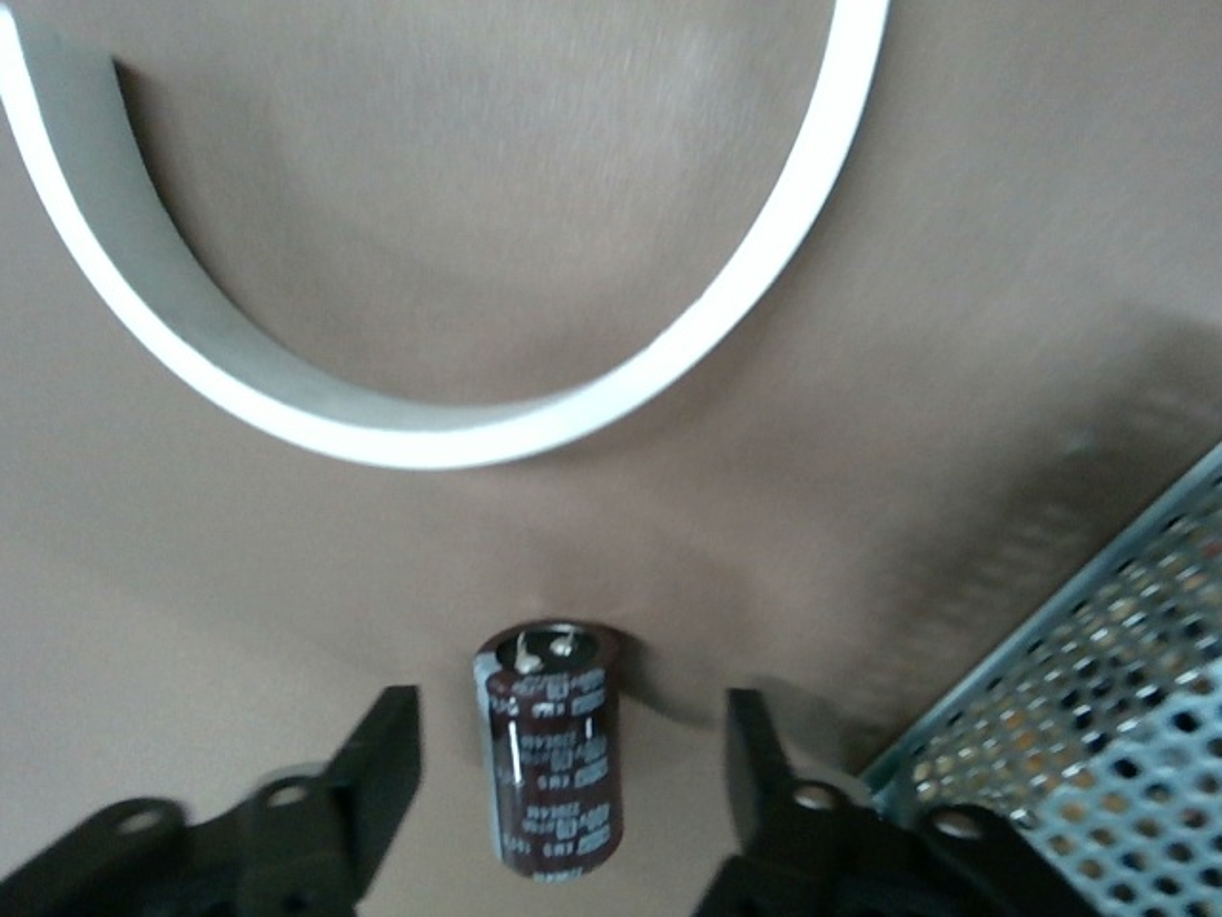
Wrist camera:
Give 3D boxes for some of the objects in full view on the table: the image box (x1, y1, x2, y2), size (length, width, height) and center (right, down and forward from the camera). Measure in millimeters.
- brown cylindrical capacitor: [474, 621, 622, 883]; [47, 28, 27]; [-11, 60, 159] mm

